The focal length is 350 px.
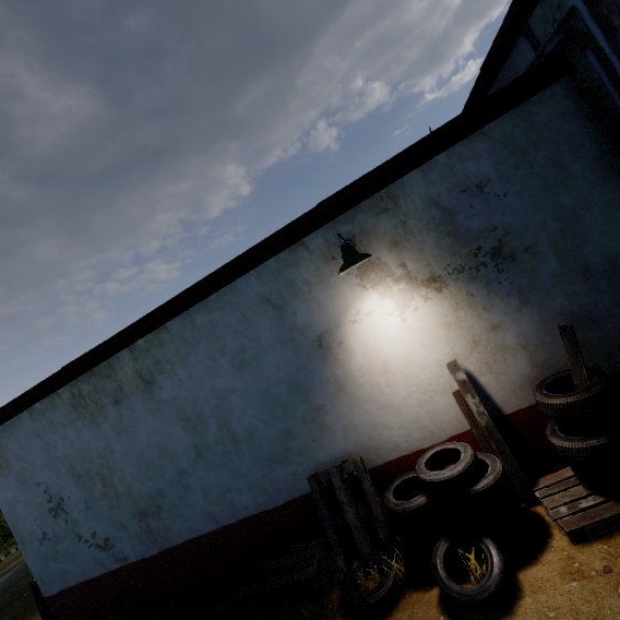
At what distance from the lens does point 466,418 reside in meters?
4.38

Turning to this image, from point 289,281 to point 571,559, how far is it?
4.02 m

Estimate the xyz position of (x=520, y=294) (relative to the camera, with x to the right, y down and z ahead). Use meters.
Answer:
(2.47, -0.19, 4.19)

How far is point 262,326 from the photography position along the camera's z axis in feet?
16.3

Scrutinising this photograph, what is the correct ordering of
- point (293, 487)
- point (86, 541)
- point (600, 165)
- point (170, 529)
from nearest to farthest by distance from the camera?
point (600, 165), point (293, 487), point (170, 529), point (86, 541)

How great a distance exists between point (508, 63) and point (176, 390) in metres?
6.66

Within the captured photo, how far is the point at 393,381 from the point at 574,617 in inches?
98.1

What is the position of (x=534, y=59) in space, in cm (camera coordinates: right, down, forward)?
(259, -291, 402)

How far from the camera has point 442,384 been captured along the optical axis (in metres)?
4.51

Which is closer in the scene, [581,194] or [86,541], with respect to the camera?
[581,194]

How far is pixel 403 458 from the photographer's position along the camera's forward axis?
15.5 ft

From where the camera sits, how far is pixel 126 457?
18.9 feet

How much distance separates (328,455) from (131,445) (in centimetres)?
326

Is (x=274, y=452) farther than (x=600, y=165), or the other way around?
(x=274, y=452)

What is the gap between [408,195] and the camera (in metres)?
4.33

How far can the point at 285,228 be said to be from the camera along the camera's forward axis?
4.63 meters

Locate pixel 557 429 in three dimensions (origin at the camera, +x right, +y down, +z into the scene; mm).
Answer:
(2577, 1241, 3775)

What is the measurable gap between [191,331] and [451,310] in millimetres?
3643

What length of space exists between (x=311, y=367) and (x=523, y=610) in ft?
10.0

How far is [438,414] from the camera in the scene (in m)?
4.57

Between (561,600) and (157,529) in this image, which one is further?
(157,529)

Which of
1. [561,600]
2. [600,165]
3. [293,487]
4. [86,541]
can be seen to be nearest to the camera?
[561,600]

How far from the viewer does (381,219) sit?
4432 mm
